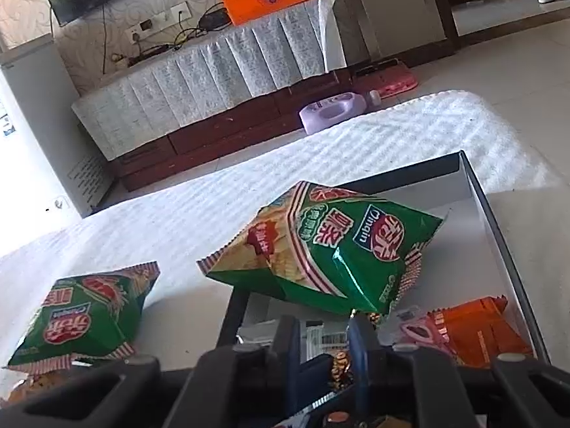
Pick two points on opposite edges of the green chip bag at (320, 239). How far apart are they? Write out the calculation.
True span ≈ 8.1 cm
Edges: (305, 306), (333, 187)
Span in pixels = √((333 - 305)² + (306 - 187)²) = 122 px
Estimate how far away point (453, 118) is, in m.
0.508
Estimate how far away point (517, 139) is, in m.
0.419
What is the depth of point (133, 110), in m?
2.011
